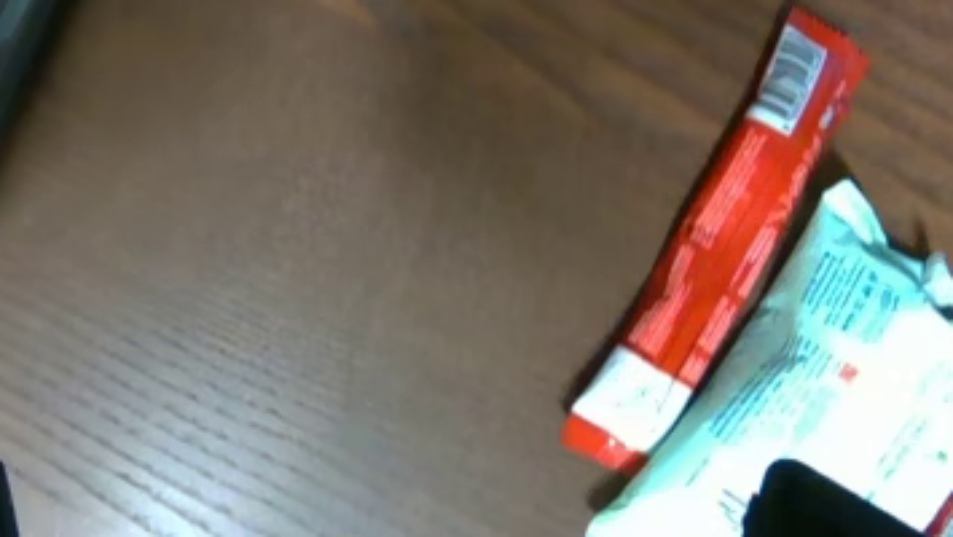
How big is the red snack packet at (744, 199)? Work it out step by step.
Physical size ≈ 15.5 cm
Opposite edges: (601, 462), (837, 31)
Size in pixels = sqrt((837 - 601)^2 + (462 - 31)^2) = 491 px
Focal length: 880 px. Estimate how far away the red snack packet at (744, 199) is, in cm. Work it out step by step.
Depth = focal length * physical size / size in pixels = 880 * 15.5 / 491 = 27.8 cm
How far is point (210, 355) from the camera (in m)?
0.280
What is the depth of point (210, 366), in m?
0.279
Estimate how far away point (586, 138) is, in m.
0.282
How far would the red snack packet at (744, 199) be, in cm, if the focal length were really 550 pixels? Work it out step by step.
Depth = focal length * physical size / size in pixels = 550 * 15.5 / 491 = 17.4 cm
